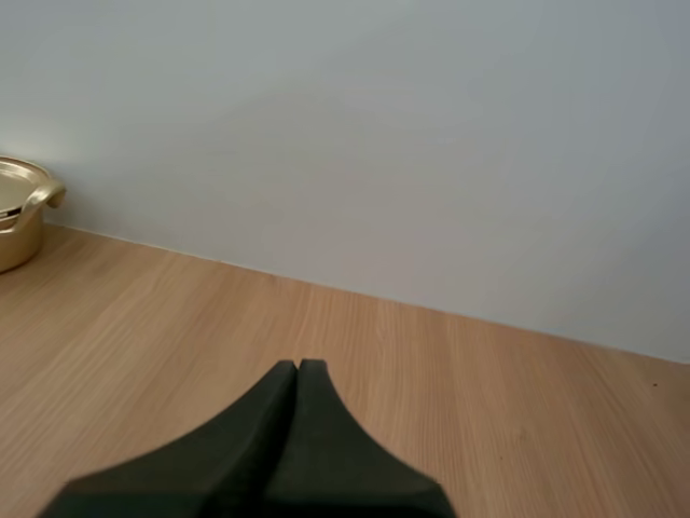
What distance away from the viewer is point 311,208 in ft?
1.53

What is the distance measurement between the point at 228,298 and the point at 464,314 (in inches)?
10.97

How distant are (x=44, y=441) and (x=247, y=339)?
17.2 centimetres

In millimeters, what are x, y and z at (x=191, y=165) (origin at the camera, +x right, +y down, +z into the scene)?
(-172, -107, 458)

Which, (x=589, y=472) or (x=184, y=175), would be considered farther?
(x=184, y=175)

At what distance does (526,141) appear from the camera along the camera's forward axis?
40.4 cm

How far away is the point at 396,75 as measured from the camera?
1.278ft

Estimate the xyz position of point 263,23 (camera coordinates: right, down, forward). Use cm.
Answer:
(-7.7, -22.1, 38.1)

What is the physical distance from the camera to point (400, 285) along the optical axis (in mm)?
499

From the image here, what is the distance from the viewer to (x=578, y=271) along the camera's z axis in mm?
464

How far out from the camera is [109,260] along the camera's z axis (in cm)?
47.4

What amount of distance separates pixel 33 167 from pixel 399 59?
0.41 metres

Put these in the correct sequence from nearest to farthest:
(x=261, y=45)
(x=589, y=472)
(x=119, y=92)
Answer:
(x=589, y=472), (x=261, y=45), (x=119, y=92)

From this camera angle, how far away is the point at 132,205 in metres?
0.49

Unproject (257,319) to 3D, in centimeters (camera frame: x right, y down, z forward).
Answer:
(-9.4, 5.9, 43.3)

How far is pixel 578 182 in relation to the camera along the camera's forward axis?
418 mm

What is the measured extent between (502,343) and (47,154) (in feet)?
1.85

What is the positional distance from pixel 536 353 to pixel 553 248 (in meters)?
0.12

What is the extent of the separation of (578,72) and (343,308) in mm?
325

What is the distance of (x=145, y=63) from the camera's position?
0.41 m

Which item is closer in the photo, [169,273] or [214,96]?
[214,96]

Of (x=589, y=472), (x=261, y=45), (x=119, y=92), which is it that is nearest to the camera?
(x=589, y=472)

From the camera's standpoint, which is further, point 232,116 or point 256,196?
point 256,196
